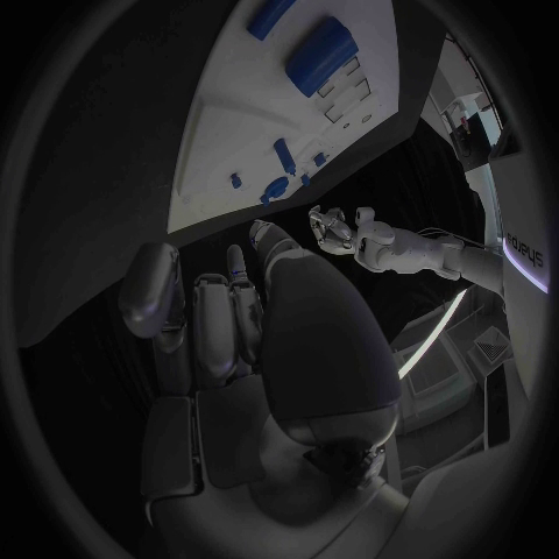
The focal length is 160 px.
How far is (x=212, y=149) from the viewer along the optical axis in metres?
0.128

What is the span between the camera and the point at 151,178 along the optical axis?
125 mm

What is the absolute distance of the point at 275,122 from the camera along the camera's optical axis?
0.143m

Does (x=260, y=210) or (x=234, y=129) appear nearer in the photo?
(x=234, y=129)

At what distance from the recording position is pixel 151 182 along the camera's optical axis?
0.129 metres

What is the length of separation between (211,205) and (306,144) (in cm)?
19.1

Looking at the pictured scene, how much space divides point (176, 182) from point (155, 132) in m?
0.063

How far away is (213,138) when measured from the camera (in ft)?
0.380

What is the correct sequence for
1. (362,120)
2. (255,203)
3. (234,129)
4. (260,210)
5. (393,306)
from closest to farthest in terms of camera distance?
(234,129), (362,120), (255,203), (260,210), (393,306)

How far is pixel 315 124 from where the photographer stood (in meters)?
0.189

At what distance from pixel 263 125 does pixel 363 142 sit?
37.5 cm

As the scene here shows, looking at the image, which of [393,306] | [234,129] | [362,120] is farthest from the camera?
[393,306]

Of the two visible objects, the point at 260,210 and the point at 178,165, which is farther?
the point at 260,210

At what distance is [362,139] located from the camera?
312 mm

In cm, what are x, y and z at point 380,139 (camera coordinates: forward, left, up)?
(35.2, -33.2, 35.3)

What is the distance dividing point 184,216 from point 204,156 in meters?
0.126

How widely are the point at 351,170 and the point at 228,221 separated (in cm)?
55.0

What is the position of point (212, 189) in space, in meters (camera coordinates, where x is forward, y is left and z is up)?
(0.188, 0.084, 0.097)

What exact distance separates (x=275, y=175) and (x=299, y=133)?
0.107 metres

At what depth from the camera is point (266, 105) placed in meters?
0.125

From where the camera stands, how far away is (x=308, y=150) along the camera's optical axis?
258 millimetres

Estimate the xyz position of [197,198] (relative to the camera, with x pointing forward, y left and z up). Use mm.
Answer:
(207, 117, 97)

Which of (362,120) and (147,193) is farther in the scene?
(362,120)
